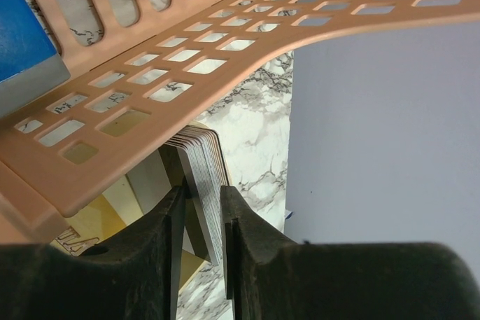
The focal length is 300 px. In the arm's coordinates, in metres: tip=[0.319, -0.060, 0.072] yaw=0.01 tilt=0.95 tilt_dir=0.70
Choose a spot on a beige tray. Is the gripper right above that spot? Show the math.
Beige tray: pixel (24, 155)
Spot straight below the gripper: (203, 191)
Gap right in the picture: about -0.070 m
Gap up in the picture: about 0.035 m
Picture right, in the arm's axes = (cos(yaw), sin(yaw)) = (cos(0.01), sin(0.01)) = (1.000, 0.010)
Picture up, in the arm's axes = (-sin(yaw), cos(yaw)) = (-0.010, 1.000)
Move = gap right * picture right + gap up * picture up = -0.070 * (1.000, 0.010) + 0.035 * (-0.010, 1.000) = (-0.070, 0.034) m
Target = tip + move = (0.319, -0.060) + (-0.070, 0.034) = (0.249, -0.026) m
Distance to move = sqrt((-0.070)^2 + 0.034^2) = 0.078 m
Lined up (within 0.02 m)? 0.078 >= 0.02, so no
